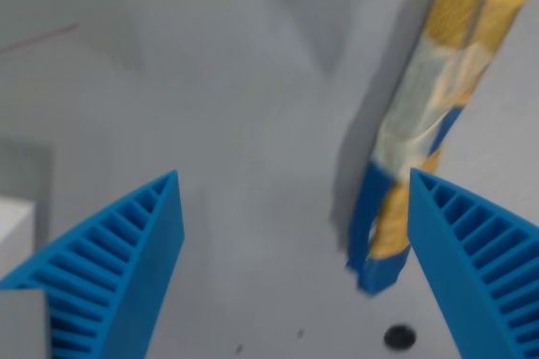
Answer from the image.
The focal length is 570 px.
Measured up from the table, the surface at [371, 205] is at 3.1 cm.
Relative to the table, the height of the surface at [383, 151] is 2.4 cm.
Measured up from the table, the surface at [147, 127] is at 0.0 cm.
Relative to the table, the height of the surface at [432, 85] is 3.4 cm.
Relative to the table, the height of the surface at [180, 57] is 0.0 cm.
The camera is 26.1 cm above the table.
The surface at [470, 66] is 3.4 cm above the table.
